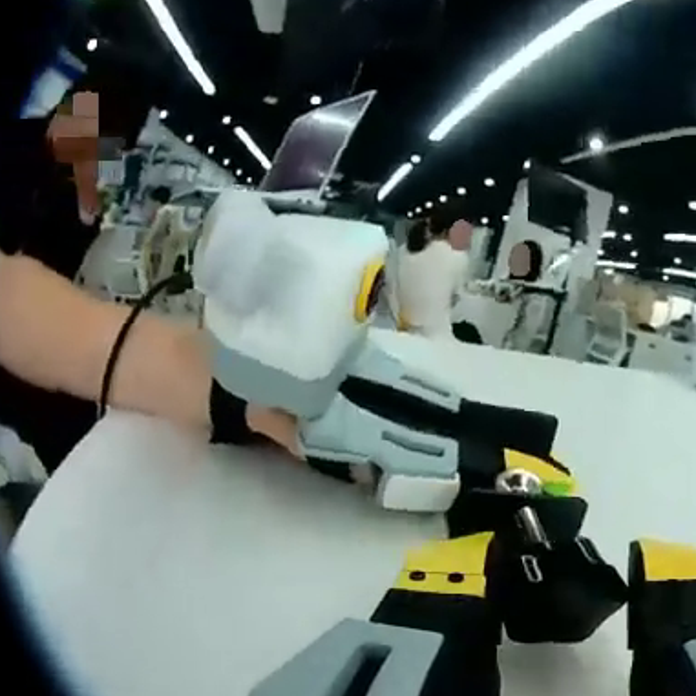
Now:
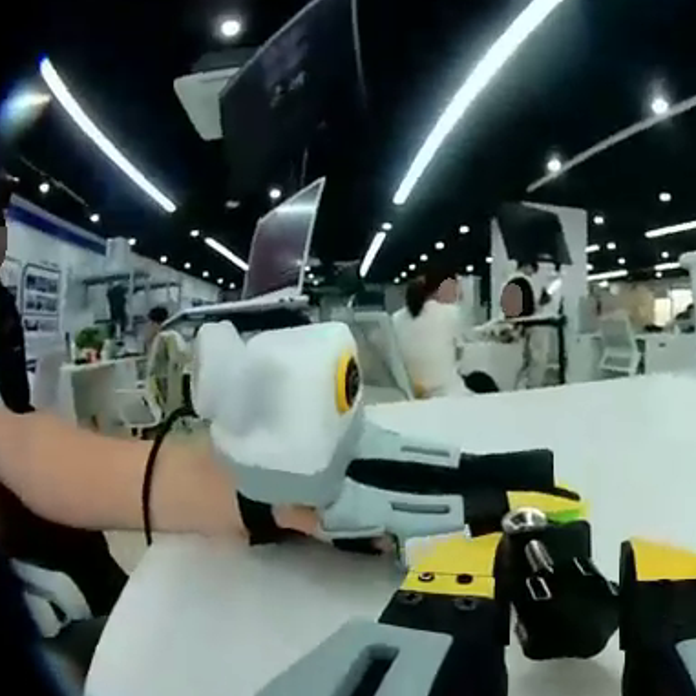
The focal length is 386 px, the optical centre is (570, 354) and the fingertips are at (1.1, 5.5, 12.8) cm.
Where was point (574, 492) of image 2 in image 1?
[565, 467]
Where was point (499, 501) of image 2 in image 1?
[495, 457]
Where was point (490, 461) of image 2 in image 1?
[491, 412]
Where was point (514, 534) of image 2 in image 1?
[506, 496]
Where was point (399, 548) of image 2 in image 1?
[378, 483]
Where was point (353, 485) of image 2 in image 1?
[344, 402]
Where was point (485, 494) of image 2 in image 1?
[481, 446]
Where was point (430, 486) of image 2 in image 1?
[425, 424]
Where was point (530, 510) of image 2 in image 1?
[526, 474]
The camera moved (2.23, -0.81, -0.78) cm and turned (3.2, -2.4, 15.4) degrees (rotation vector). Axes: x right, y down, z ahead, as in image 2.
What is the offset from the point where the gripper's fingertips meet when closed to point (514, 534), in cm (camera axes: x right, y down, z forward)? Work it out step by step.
Match in image 1: (506, 496)
Lens distortion: too large to triangulate
Depth by eye ≈ 14.2 cm
Right of the camera ≈ -2.3 cm
Down from the camera ≈ 7.2 cm
Offset = (right, down, depth) - fingertips = (-2.3, 7.2, 14.2) - (1.1, 5.5, 12.8) = (-3.4, 1.7, 1.4) cm
Would the fingertips close on that exact spot? maybe
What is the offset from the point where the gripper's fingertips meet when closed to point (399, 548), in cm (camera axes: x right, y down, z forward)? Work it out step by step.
Match in image 1: (378, 483)
Lens distortion: too large to triangulate
Depth by eye ≈ 14.0 cm
Right of the camera ≈ -7.5 cm
Down from the camera ≈ 8.5 cm
Offset = (right, down, depth) - fingertips = (-7.5, 8.5, 14.0) - (1.1, 5.5, 12.8) = (-8.6, 3.0, 1.2) cm
Would the fingertips close on that exact spot? no
